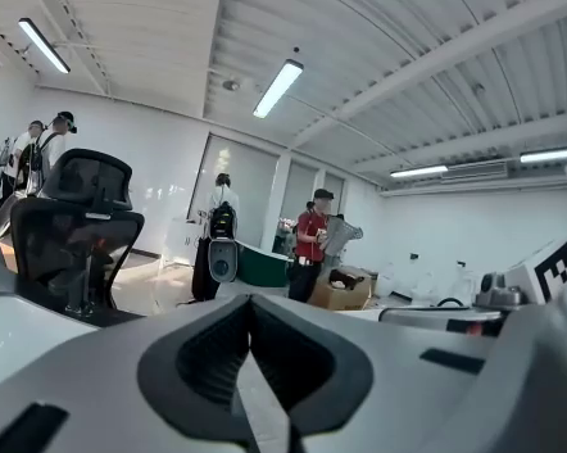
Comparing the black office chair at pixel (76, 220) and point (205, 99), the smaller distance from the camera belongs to the black office chair at pixel (76, 220).
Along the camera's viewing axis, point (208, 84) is 2.20m out.
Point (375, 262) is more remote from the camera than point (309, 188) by 0.74m.
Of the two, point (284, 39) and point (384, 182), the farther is point (384, 182).
